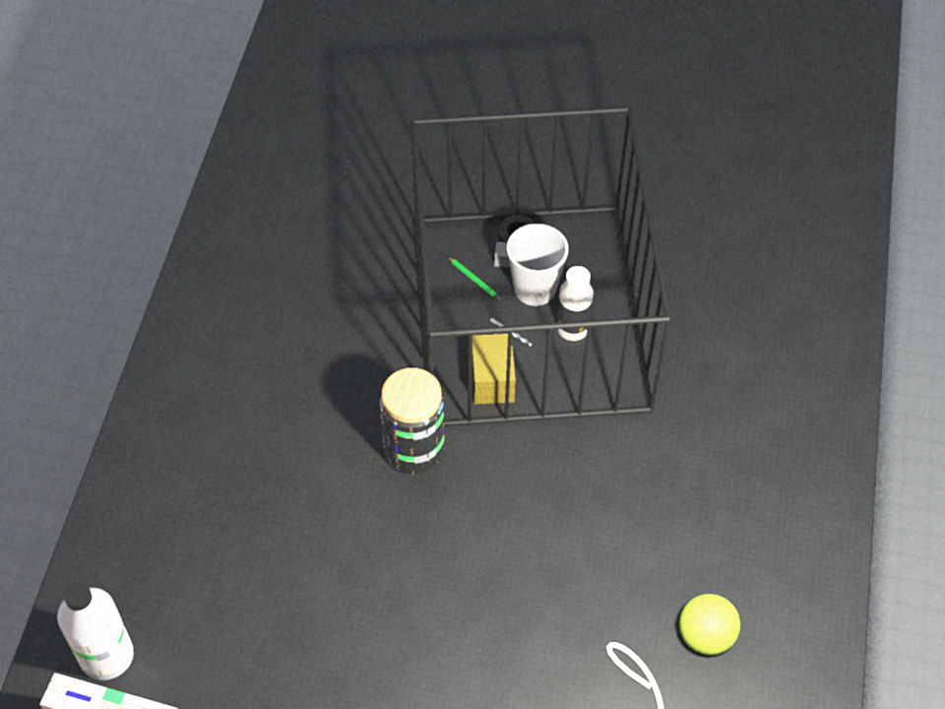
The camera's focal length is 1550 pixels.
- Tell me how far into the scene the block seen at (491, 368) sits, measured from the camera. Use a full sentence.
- The depth of the block seen at (491, 368) is 2.04m.
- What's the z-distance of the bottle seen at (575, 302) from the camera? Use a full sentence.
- The bottle seen at (575, 302) lies at roughly 2.06m from the camera.
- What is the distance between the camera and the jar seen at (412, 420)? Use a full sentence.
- From the viewpoint of this photo, the jar seen at (412, 420) is 1.90m away.
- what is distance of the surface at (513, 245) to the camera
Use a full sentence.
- The distance from the camera to the surface at (513, 245) is 2.12m.
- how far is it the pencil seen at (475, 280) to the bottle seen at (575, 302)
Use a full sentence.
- The distance from the pencil seen at (475, 280) to the bottle seen at (575, 302) is 0.18m.
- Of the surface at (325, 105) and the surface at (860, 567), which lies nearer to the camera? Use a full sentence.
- Of the surface at (325, 105) and the surface at (860, 567), the camera is closer to the surface at (860, 567).
